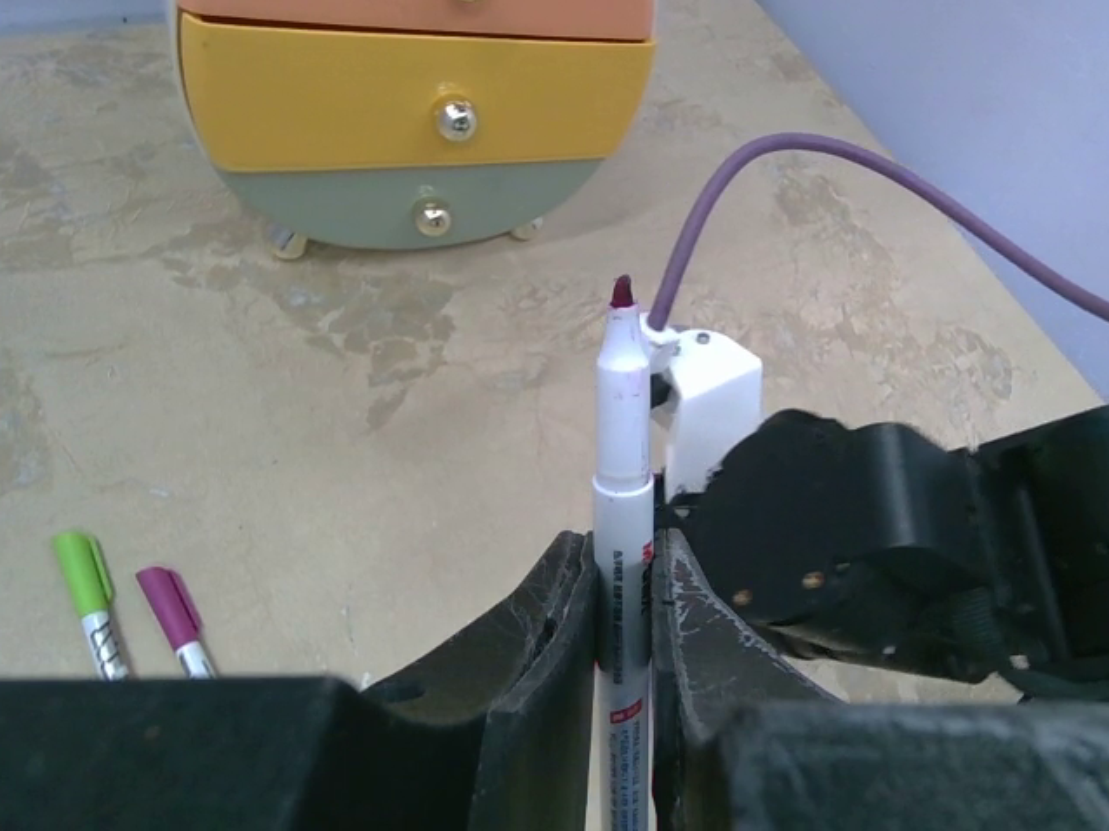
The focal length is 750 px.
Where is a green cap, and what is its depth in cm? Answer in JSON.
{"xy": [79, 553], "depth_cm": 34.0}
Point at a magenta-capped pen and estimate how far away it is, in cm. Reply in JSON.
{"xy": [160, 583], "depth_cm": 34.7}
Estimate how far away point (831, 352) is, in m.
0.589
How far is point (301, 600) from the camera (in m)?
0.373
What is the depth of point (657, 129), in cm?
63.9
